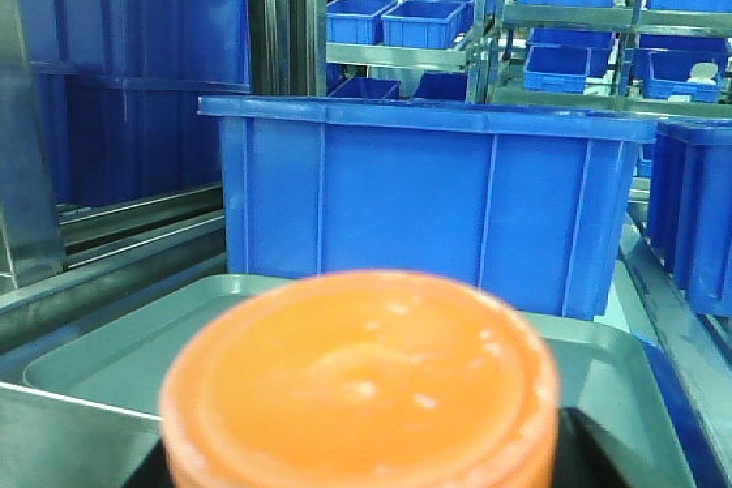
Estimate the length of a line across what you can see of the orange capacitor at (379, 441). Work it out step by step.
Actual size ≈ 4.6 cm
Endpoints: (165, 441), (556, 441)
Size in pixels = 556 - 165 = 391 px
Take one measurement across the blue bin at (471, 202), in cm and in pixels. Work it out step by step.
Actual size ≈ 32.5 cm
Endpoints: (223, 174), (622, 220)
Size in pixels = sqrt((622 - 223)^2 + (220 - 174)^2) = 402 px
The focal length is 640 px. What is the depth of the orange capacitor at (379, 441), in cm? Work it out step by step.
Distance from the camera = focal length * actual size / size in pixels = 640 * 4.6 / 391 = 7.5 cm
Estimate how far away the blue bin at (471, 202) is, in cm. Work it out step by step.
Distance from the camera = focal length * actual size / size in pixels = 640 * 32.5 / 402 = 51.7 cm
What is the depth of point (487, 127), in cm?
47.8
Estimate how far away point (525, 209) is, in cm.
49.7
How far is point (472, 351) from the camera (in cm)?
8.4
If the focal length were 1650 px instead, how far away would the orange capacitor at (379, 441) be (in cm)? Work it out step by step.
Distance from the camera = focal length * actual size / size in pixels = 1650 * 4.6 / 391 = 19.4 cm
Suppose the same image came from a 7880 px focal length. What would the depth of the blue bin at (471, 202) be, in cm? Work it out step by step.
Distance from the camera = focal length * actual size / size in pixels = 7880 * 32.5 / 402 = 637.1 cm
